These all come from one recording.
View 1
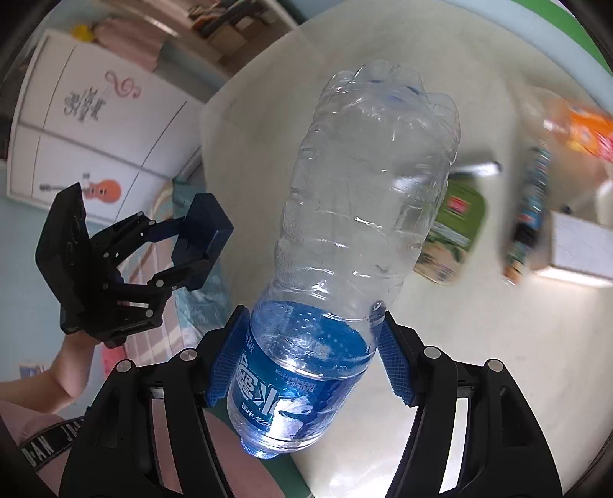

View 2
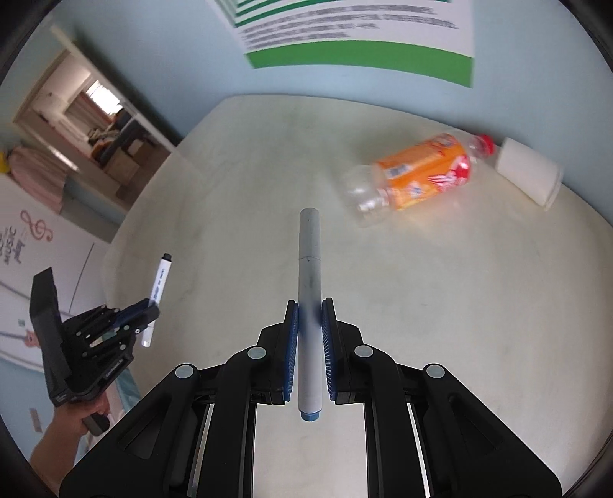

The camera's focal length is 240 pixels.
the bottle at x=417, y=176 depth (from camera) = 241 millimeters.
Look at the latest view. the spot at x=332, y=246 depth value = 309 millimeters.
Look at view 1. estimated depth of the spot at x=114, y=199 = 1744 millimeters.
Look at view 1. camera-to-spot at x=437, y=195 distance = 123 millimeters.
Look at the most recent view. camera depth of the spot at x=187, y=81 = 642 millimeters.
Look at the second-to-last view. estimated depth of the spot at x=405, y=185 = 126 millimeters.
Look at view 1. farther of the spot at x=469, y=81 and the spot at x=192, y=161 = The spot at x=192, y=161.
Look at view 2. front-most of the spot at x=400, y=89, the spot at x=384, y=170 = The spot at x=384, y=170.
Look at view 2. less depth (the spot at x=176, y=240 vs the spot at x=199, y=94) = The spot at x=176, y=240.
